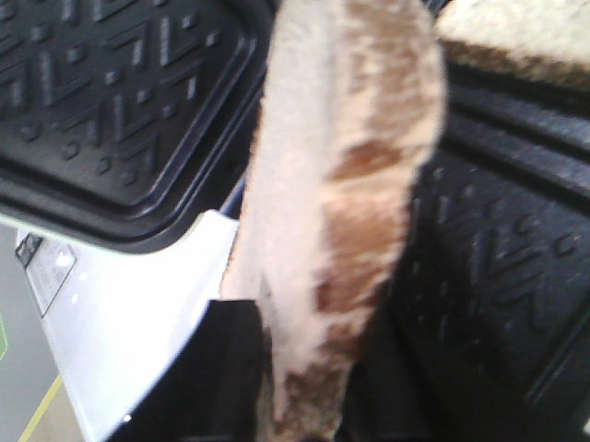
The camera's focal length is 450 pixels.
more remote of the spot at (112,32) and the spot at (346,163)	the spot at (112,32)
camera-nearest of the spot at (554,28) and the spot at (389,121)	the spot at (389,121)
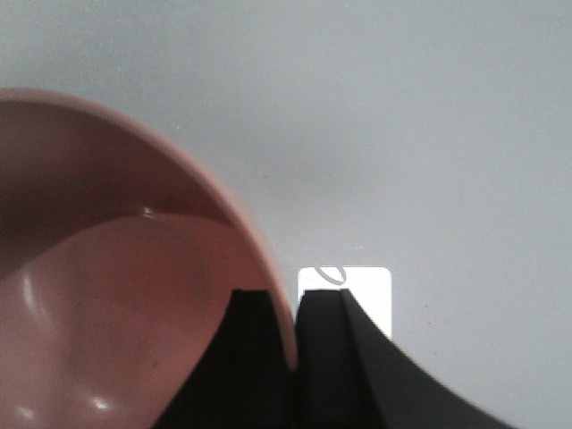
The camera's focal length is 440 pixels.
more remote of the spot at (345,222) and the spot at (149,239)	the spot at (345,222)
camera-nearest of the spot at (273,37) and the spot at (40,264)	the spot at (40,264)
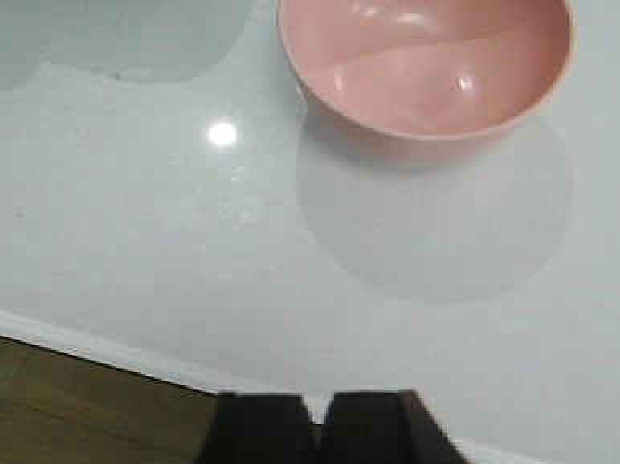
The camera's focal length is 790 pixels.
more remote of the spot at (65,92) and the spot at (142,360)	the spot at (65,92)
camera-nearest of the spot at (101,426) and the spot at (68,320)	the spot at (68,320)
